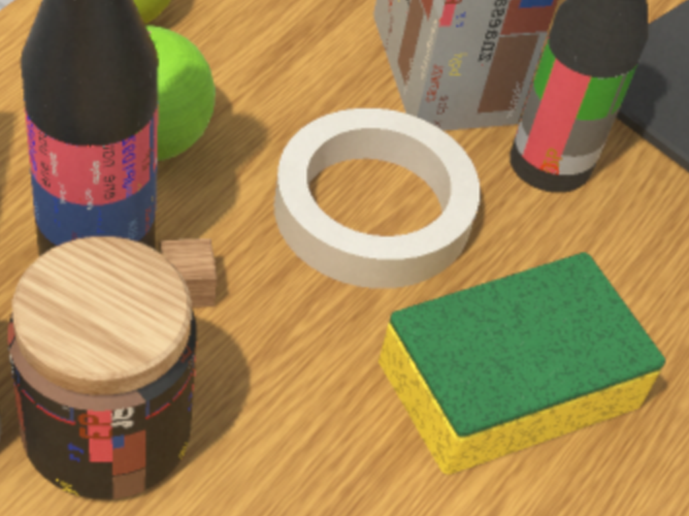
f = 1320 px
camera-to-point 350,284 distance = 68.7 centimetres
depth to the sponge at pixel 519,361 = 61.9 centimetres
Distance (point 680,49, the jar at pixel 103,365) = 44.8 centimetres
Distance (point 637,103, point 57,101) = 36.7 centimetres
